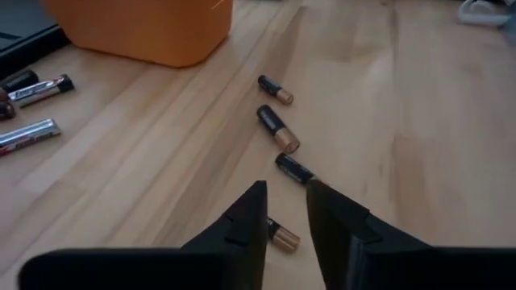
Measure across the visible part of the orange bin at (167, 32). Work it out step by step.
True span ≈ 18.2 cm
Edges: (65, 33), (227, 33)
Apparent span = 227 - 65 = 162 px
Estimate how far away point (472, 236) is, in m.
0.160
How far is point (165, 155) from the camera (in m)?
0.202
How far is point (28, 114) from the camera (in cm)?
23.3
